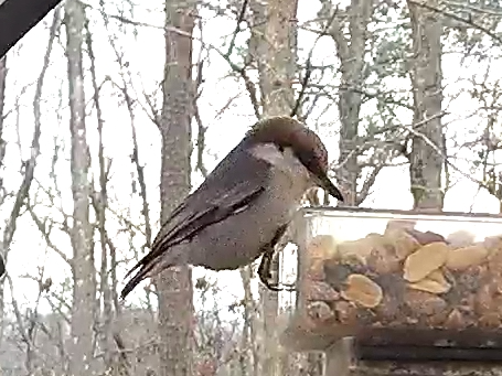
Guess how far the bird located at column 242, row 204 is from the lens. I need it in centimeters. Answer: 69.9 centimeters
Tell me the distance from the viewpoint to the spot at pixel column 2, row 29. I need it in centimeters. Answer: 60.5 centimeters
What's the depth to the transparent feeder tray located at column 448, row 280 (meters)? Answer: 0.606 meters
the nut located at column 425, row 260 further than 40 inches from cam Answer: nope
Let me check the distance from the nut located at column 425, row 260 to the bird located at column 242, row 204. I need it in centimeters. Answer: 11.6 centimeters
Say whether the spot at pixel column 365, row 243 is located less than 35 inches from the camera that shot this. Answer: yep
